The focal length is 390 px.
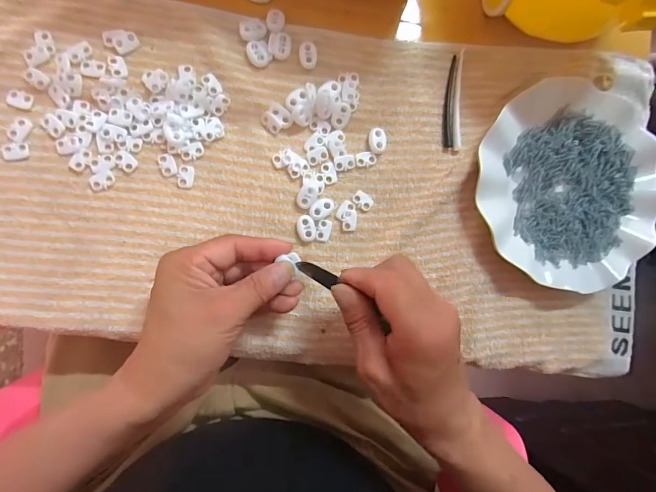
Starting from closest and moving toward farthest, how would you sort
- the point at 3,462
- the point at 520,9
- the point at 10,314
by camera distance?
the point at 3,462
the point at 10,314
the point at 520,9

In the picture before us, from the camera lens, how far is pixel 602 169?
1.204 feet

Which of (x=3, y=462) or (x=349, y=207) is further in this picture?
(x=349, y=207)

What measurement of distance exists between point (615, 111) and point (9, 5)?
0.516 meters

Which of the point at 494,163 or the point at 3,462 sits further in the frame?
the point at 494,163

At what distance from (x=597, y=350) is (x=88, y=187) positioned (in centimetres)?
47.1

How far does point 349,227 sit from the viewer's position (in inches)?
13.16

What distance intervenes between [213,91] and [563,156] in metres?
0.317

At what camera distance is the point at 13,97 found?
0.295 meters

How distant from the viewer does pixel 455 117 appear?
1.160 ft

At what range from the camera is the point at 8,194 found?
29.3 centimetres

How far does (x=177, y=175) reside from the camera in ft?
1.026

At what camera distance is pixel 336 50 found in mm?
339

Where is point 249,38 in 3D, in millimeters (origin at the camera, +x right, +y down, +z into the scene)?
(-66, -174, 324)

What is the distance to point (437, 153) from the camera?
352mm

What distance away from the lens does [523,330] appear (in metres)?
0.363

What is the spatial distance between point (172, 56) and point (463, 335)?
0.348 m

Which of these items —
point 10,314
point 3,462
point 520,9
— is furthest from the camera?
point 520,9

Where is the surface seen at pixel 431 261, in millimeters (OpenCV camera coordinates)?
(93, 14, 351)

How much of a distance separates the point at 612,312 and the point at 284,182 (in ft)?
1.111

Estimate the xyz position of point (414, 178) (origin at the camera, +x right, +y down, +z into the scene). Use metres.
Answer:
(0.078, -0.060, 0.350)

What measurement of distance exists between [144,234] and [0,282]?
0.360ft

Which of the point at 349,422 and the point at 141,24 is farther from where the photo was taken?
the point at 349,422
